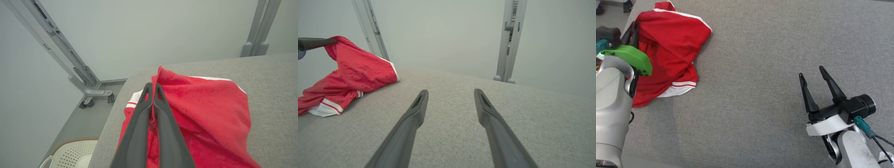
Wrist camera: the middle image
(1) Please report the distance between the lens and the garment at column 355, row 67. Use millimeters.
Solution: 295 mm
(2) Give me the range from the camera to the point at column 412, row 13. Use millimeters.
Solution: 730 mm
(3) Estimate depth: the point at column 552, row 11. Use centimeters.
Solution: 40.0 cm
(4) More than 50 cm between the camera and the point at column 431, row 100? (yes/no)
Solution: No
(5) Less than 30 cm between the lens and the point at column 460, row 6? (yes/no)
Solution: No
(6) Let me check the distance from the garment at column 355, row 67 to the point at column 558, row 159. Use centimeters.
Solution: 43.3 cm
